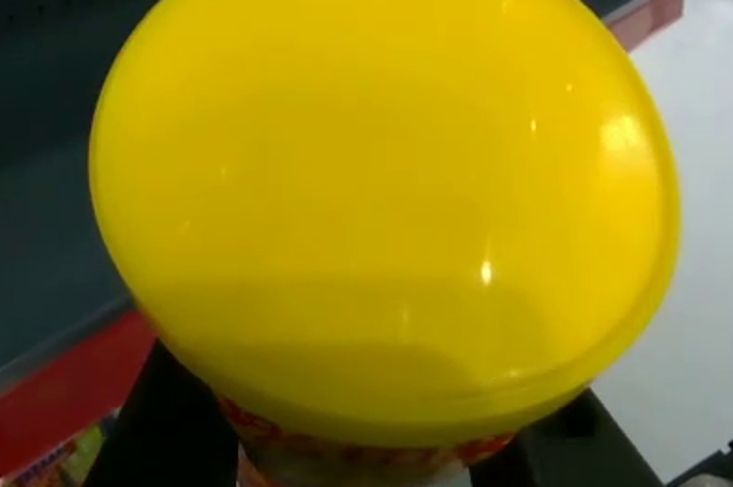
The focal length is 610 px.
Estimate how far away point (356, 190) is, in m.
0.062
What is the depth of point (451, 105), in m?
0.066
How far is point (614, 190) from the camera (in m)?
0.064
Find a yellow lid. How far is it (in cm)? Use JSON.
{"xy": [386, 181], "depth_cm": 6.3}
